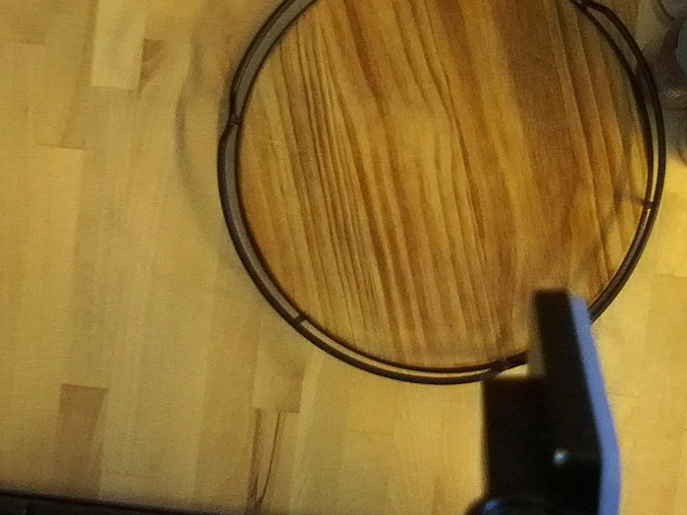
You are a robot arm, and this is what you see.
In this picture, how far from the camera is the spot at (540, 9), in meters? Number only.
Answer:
0.573
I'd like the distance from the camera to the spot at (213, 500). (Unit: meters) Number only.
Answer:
0.634
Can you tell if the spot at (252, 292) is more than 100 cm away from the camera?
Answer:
no
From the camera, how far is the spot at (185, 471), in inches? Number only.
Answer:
25.0
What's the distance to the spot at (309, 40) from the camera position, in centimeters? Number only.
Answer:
58.8
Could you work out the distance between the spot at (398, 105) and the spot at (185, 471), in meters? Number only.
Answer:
0.249
